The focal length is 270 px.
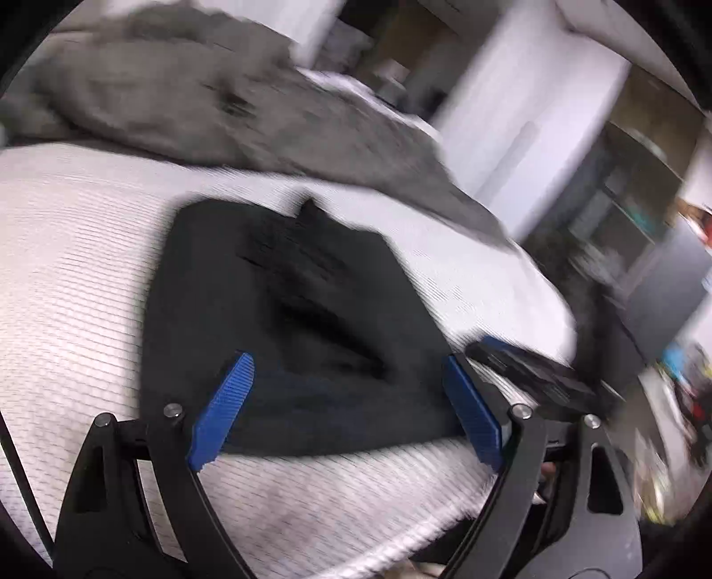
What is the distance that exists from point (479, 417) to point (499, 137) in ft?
8.98

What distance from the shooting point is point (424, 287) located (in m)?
0.43

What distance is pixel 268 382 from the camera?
0.19 metres

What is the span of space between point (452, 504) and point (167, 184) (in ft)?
1.76

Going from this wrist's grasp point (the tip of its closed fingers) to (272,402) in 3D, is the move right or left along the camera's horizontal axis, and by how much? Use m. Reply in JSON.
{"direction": "left", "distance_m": 0.054}

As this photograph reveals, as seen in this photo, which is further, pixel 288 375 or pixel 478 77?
pixel 478 77

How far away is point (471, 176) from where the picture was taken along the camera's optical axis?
2.33m

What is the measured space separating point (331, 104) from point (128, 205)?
55.2cm

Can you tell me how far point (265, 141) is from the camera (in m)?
0.46

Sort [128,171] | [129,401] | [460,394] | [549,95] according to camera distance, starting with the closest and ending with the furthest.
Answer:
1. [460,394]
2. [129,401]
3. [128,171]
4. [549,95]

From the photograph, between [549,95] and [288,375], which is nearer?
[288,375]

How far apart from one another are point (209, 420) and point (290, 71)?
0.82 metres

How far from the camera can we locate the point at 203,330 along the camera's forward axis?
0.616ft

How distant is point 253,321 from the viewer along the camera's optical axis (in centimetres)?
21.4

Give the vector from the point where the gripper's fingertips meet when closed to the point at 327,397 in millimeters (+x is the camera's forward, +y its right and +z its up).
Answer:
(69, -16, -56)

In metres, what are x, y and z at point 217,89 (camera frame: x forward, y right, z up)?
(0.416, -0.266, 0.387)

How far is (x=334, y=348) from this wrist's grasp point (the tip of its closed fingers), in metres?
0.10

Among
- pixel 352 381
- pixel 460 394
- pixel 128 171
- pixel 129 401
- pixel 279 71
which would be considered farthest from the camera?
pixel 279 71

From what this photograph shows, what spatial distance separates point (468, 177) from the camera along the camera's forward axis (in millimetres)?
2343

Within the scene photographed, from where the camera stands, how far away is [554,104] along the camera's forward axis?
156.1 cm

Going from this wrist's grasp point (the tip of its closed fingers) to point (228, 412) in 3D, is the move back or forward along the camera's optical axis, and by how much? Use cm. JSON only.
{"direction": "back", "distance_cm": 4.7}

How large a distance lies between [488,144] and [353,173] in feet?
7.32

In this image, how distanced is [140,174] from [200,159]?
11.6 cm

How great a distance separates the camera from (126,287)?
198mm

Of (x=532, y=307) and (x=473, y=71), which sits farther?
(x=473, y=71)

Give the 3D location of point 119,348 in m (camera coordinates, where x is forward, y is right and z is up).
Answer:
(0.160, -0.185, -0.055)

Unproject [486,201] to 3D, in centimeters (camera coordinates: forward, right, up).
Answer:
(232.9, 131.7, 74.5)
